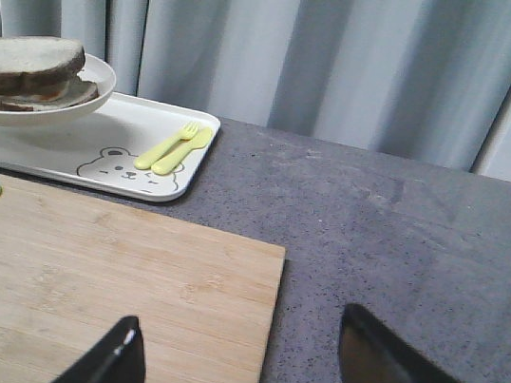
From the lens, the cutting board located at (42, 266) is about 36.6 centimetres away.
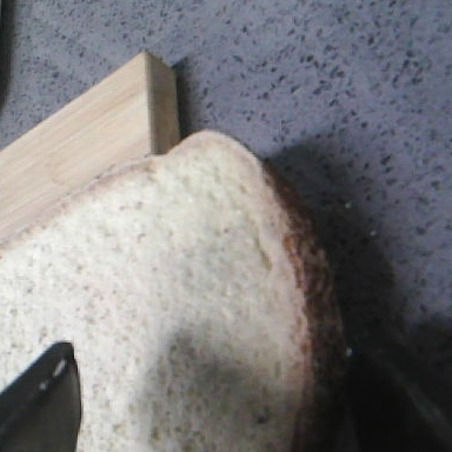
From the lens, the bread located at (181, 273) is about 14.2 centimetres away.
